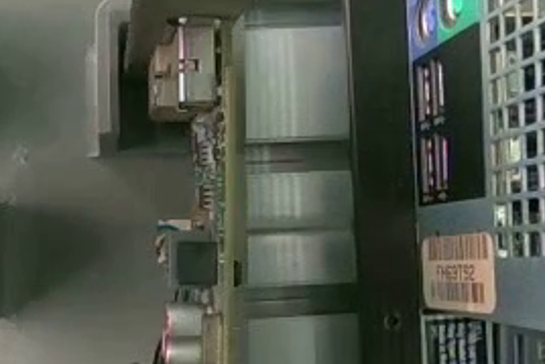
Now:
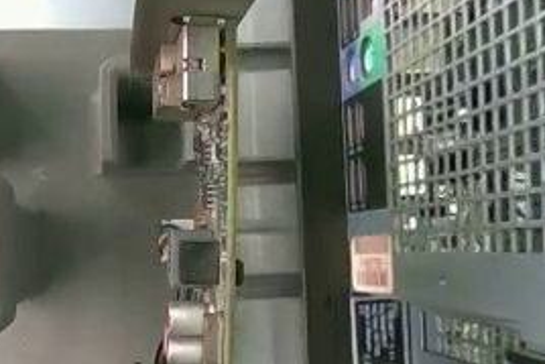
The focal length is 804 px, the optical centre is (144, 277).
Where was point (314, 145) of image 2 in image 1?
[371, 120]
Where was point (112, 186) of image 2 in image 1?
[112, 170]
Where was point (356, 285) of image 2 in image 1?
[430, 300]
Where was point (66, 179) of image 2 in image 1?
[52, 164]
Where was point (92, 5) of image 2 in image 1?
out of view
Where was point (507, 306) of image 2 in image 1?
out of view
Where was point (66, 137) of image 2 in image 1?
[52, 109]
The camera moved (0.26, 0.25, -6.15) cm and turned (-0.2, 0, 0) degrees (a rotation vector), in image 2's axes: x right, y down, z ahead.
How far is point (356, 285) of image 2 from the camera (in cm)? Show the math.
Same point in image 1: (430, 300)
Lens distortion: small
Corrected for the turn = (430, 300) rotated by (0.2, 0, 0) degrees = (430, 297)
Disparity in x = 430 − 356 = 74 px
Pixels from centre = 430 − 144 = 286 px
Depth = (focal length × move right − pixels from centre × move ahead) / disparity = (804 × 0.26 − 286 × (-6.15)) / 74 = (209.04 − (-1758.9)) / 74 = 1967.94 / 74 = 26.6 cm
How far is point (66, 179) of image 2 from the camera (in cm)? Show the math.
Same point in image 1: (52, 164)
Lens distortion: small
Corrected for the turn = (52, 164) rotated by (0.2, 0, 0) degrees = (52, 161)
Disparity in y = 161 − 179 = -18 px
Pixels from centre = 161 − 277 = -116 px
Depth = (focal length × move down − pixels from centre × move ahead) / disparity = (804 × 0.25 − (-116) × (-6.15)) / (-18) = (201 − 713.4) / (-18) = -512.4 / (-18) = 28.5 cm
